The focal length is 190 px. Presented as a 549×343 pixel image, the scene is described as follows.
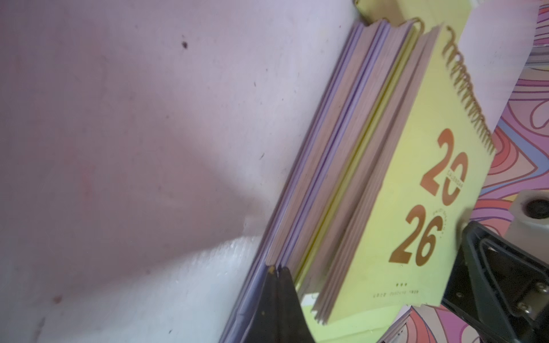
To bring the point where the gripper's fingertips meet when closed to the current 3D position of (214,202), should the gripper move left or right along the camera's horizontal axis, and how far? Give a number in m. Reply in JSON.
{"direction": "left", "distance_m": 0.028}

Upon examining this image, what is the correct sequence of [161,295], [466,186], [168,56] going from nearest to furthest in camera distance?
[168,56] → [161,295] → [466,186]

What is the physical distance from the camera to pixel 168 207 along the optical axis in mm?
77

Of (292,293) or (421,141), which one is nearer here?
(292,293)

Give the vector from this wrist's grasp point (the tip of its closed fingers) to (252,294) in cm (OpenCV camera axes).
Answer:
(-1.3, 1.9, 1.9)

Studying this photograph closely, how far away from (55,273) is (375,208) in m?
0.122

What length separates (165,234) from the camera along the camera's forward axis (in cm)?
8.0

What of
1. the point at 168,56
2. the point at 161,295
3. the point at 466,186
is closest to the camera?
the point at 168,56

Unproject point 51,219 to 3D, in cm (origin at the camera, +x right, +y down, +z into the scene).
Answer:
(-6.8, 1.4, 5.8)

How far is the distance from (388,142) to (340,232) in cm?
4.6

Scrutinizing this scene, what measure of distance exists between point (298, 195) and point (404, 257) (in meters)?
0.076

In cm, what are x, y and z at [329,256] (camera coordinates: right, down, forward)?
(2.8, 4.1, 9.7)

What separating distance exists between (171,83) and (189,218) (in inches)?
2.01

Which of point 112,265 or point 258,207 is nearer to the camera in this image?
point 112,265

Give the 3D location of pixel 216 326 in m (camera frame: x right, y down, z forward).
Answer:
(-0.035, 0.087, 0.114)

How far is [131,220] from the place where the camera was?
0.232ft

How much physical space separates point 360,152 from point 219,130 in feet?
0.220

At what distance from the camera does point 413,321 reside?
59.3 cm

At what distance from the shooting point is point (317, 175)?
0.103 m

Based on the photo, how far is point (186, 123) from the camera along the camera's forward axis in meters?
0.072

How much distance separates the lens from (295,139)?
0.346 ft

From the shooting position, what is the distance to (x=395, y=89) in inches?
3.52

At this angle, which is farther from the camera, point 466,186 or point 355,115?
point 466,186

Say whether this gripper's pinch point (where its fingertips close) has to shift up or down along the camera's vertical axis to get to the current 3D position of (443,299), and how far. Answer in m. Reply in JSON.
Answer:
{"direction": "down", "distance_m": 0.078}

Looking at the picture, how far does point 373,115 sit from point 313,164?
1.43 inches

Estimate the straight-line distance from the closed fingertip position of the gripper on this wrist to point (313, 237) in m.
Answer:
0.027

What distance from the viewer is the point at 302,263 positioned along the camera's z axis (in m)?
0.101
